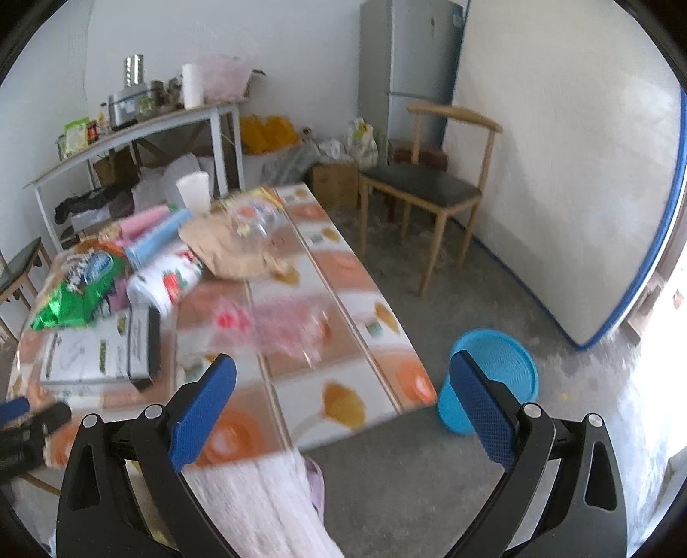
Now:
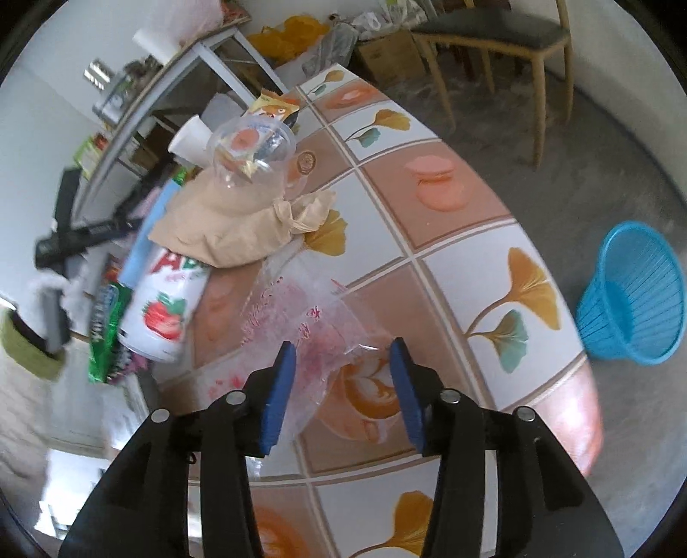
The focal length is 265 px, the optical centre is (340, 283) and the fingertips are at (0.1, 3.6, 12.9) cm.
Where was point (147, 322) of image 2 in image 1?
[164, 283]
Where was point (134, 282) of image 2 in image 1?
[145, 256]
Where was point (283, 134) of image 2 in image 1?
[274, 219]
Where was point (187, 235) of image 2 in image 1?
[205, 247]
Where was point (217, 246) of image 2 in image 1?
[221, 261]
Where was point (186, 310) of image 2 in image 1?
[185, 290]
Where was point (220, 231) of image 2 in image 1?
[223, 255]
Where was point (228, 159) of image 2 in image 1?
[234, 218]
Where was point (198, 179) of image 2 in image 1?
[209, 219]
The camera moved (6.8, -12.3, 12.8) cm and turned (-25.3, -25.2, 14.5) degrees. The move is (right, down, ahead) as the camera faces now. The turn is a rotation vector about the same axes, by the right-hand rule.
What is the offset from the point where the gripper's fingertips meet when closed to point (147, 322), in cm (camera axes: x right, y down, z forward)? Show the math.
Same point in image 1: (164, 283)
Lens distortion: large, but it mostly cancels out here
Corrected for the turn = (164, 283) rotated by (25.3, 25.2, -14.5) degrees = (286, 196)
Shift in x = 286 - 147 = 139 px
Pixels from centre = 286 - 340 = -54 px
Depth = (focal length * move right - pixels from centre * move ahead) / shift = (265 * 6.8 - (-54) * 12.8) / 139 = (1802 - (-691.2)) / 139 = 2493.2 / 139 = 17.9 cm
Right of the camera: about -16.4 cm
Down from the camera: about 3.3 cm
Offset = (right, down, depth) - fingertips = (-16.4, 3.3, 17.9) - (0.1, 3.6, 12.9) = (-16.5, -0.3, 5.0) cm
Between the fingers? no
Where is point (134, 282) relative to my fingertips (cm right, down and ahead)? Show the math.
Same point in image 1: (145, 256)
Lens distortion: large, but it mostly cancels out here
Corrected for the turn = (145, 256) rotated by (25.3, 25.2, -14.5) degrees = (263, 177)
Shift in x = 263 - 134 = 129 px
Pixels from centre = 263 - 340 = -77 px
Depth = (focal length * move right - pixels from centre * move ahead) / shift = (265 * 6.8 - (-77) * 12.8) / 129 = (1802 - (-985.6)) / 129 = 2787.6 / 129 = 21.6 cm
Right of the camera: about -21.5 cm
Down from the camera: about -0.2 cm
Offset = (right, down, depth) - fingertips = (-21.5, -0.2, 21.6) - (0.1, 3.6, 12.9) = (-21.6, -3.8, 8.7) cm
Between the fingers? no
